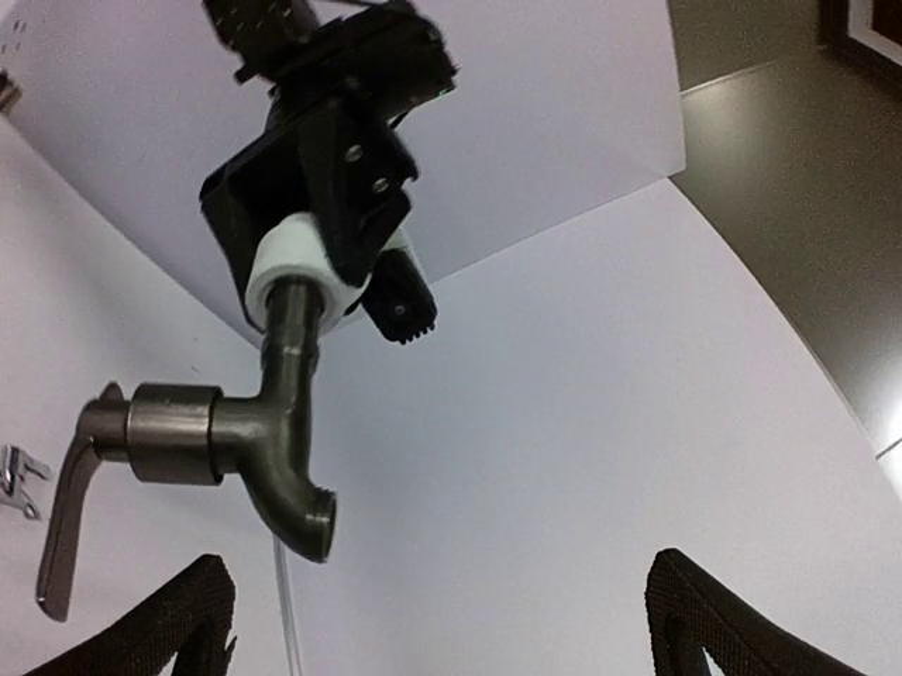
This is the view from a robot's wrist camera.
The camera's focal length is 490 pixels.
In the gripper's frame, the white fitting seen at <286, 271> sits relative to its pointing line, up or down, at four centimetres up.
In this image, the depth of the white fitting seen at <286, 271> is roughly sixteen centimetres.
